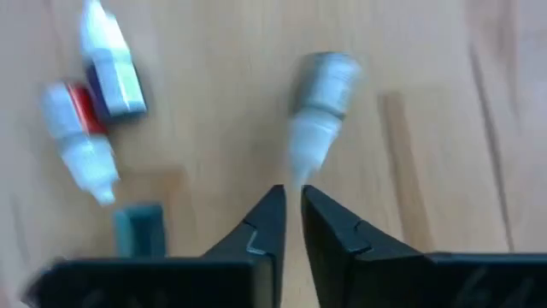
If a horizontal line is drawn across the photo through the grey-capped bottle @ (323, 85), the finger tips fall below it.
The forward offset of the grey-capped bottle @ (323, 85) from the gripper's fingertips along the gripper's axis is 20 millimeters.
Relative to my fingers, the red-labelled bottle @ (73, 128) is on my left.
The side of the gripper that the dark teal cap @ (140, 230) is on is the left.
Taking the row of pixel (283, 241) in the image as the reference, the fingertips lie above it.
